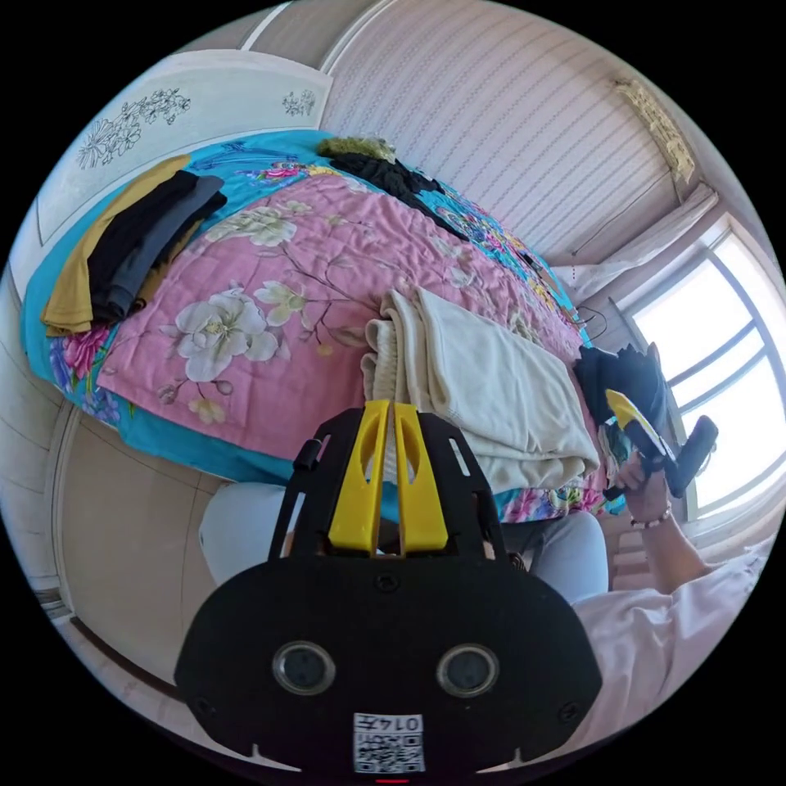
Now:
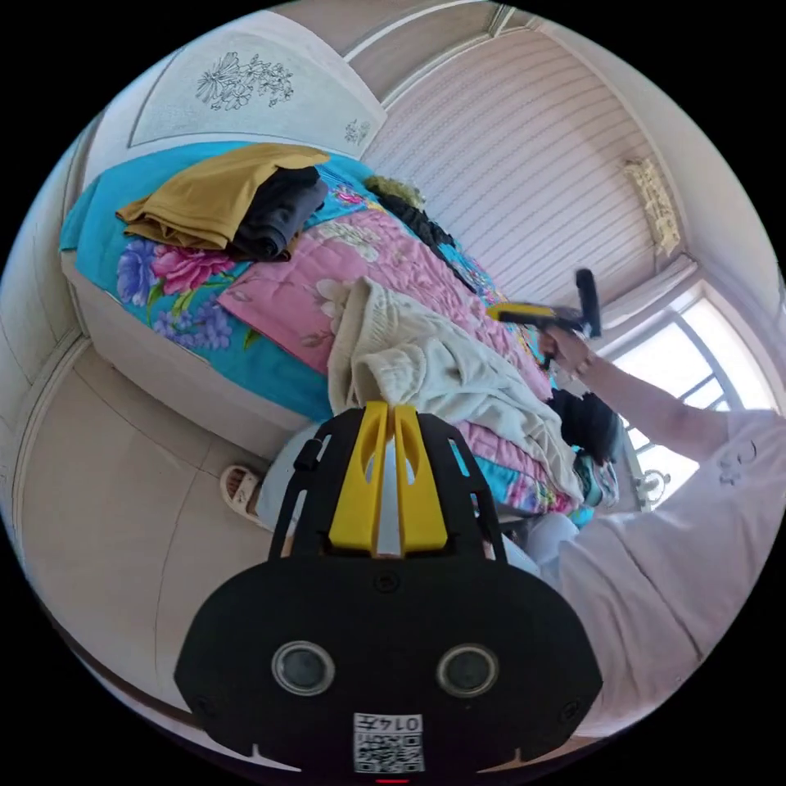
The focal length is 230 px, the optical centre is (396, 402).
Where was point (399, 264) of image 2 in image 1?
[333, 231]
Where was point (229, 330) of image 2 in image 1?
[116, 404]
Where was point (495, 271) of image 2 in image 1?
[502, 211]
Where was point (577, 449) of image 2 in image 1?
[613, 422]
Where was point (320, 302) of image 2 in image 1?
[178, 341]
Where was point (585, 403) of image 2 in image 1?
[622, 361]
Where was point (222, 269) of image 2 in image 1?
[100, 344]
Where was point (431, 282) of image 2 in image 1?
[386, 241]
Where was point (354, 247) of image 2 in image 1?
[252, 236]
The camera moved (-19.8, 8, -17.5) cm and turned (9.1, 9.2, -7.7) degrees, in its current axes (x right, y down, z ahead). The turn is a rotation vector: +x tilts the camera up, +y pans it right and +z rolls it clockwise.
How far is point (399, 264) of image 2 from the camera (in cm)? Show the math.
In image 1: (333, 231)
Lens distortion: too large to triangulate
Depth ≈ 68.6 cm
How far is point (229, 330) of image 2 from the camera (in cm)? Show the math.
In image 1: (116, 404)
Lens distortion: too large to triangulate
Depth ≈ 29.3 cm
